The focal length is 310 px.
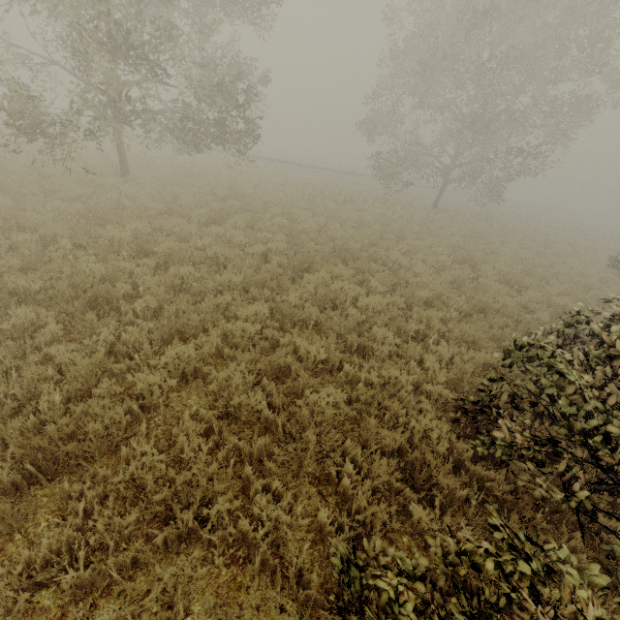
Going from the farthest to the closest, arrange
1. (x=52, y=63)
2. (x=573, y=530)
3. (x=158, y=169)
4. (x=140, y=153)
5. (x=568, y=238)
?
(x=568, y=238)
(x=140, y=153)
(x=158, y=169)
(x=52, y=63)
(x=573, y=530)

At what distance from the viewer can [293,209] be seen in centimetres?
1472

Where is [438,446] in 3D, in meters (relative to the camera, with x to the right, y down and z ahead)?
(1.74, 1.84, 4.19)

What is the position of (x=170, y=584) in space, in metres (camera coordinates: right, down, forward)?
(-1.18, 2.32, 2.62)

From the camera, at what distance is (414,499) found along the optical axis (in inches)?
149

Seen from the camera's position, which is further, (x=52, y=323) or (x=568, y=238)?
(x=568, y=238)

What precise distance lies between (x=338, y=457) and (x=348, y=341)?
109 inches

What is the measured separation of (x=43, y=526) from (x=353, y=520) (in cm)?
310

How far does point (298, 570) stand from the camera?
10.2 ft

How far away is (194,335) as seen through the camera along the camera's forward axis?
5.89m

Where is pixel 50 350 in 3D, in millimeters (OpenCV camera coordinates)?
(-3817, 592, 4566)

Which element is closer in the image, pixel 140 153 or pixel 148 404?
pixel 148 404

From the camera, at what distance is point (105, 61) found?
393 inches

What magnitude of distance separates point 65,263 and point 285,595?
715 cm

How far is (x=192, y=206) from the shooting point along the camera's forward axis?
490 inches

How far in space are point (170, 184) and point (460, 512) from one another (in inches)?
660

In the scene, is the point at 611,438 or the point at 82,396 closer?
the point at 611,438

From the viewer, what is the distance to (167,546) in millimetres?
3064

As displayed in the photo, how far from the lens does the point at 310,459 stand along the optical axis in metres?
3.85

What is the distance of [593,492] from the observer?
11.9ft

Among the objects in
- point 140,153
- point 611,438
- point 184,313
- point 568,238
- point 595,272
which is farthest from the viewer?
point 568,238

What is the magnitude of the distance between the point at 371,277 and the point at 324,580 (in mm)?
7702
